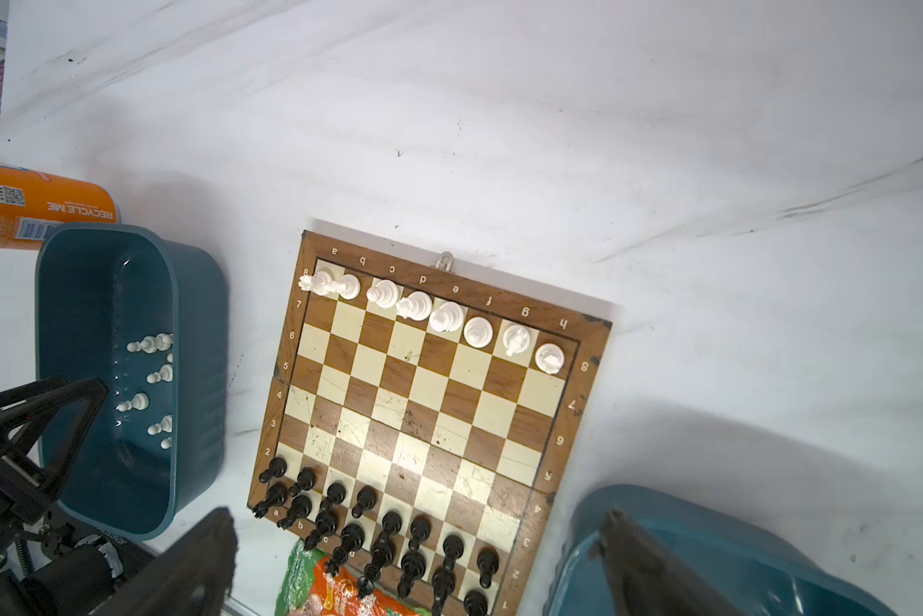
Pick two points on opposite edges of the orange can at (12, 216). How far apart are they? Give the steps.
Physical size ≈ 6.3 cm
Edges: (6, 249), (23, 169)
Size in pixels = √((23 - 6)² + (249 - 169)²) = 82 px
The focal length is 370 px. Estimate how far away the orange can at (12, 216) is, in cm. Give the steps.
Distance from the camera = focal length · physical size / size in pixels = 370 · 6.3 / 82 = 28.4 cm
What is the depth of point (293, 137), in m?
0.320
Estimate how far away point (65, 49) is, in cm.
39.2
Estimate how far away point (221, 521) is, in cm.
9.0
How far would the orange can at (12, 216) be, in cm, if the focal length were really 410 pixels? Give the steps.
Distance from the camera = focal length · physical size / size in pixels = 410 · 6.3 / 82 = 31.5 cm
